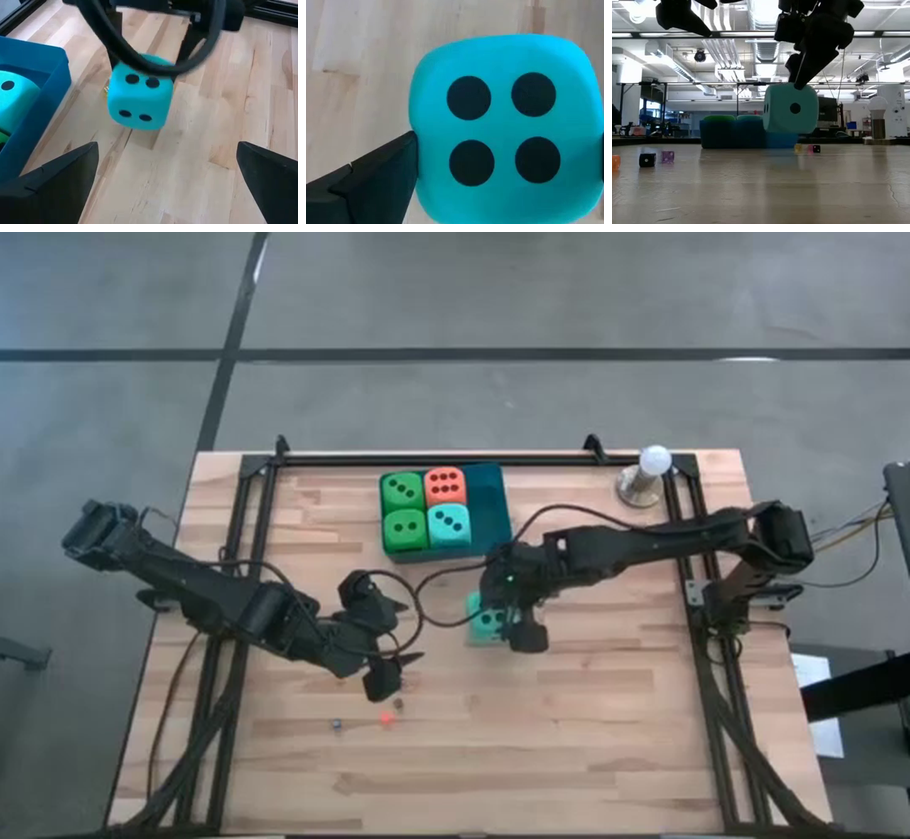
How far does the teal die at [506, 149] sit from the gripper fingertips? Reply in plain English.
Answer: The teal die at [506, 149] is located 0.4 inches from the end effector's fingertips.
